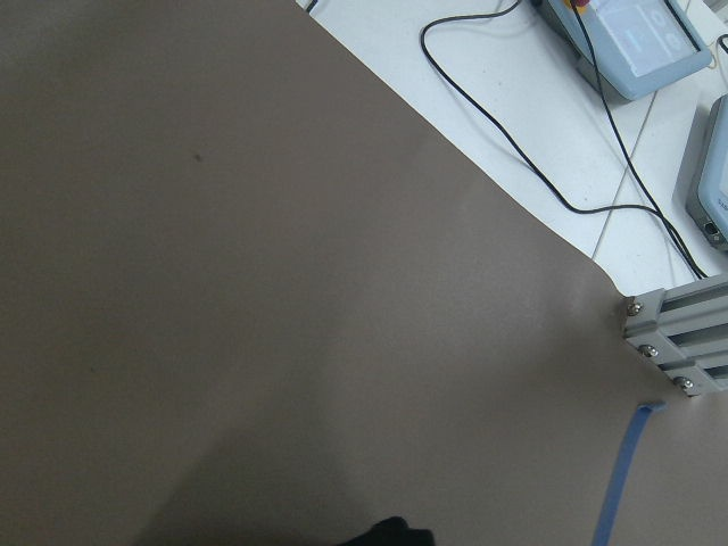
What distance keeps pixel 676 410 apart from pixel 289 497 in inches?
9.84

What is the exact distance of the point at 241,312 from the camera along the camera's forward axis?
229 mm

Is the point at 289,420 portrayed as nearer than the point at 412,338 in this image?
Yes

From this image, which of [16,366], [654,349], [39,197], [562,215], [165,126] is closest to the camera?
[16,366]

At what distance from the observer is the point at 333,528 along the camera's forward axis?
0.22 meters

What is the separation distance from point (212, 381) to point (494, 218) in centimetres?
18.4

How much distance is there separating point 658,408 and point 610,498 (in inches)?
2.75

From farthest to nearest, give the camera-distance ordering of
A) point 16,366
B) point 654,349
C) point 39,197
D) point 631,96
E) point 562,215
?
1. point 631,96
2. point 562,215
3. point 654,349
4. point 39,197
5. point 16,366

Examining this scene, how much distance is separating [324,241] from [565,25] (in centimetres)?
46.0

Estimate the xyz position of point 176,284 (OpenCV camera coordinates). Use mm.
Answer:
(-78, 4, 221)

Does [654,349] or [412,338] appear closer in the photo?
[412,338]

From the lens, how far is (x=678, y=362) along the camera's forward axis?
0.31m

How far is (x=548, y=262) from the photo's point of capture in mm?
318

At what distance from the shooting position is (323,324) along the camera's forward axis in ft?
0.80

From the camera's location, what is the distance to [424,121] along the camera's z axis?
1.021 feet

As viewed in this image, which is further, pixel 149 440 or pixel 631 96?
pixel 631 96

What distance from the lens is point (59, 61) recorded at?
229 millimetres

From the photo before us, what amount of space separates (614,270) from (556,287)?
9.14 inches

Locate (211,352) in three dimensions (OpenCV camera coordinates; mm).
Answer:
(-63, 31, 218)

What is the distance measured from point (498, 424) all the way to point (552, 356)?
56mm

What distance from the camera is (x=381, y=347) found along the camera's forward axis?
253 mm

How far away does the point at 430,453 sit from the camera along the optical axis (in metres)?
0.25

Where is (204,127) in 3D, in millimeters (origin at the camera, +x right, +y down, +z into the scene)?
(-75, -70, 249)
